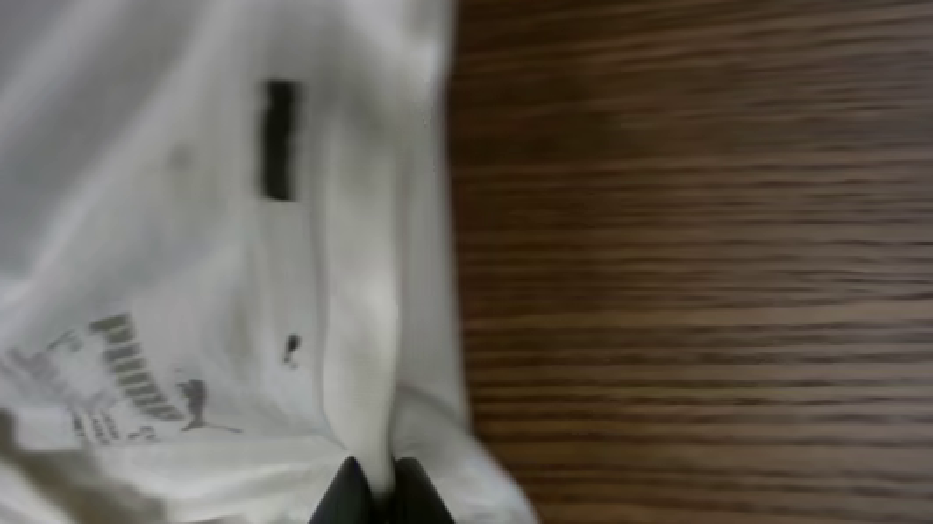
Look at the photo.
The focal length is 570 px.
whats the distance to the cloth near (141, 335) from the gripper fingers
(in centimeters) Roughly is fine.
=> 7 centimeters
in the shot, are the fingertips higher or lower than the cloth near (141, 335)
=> lower
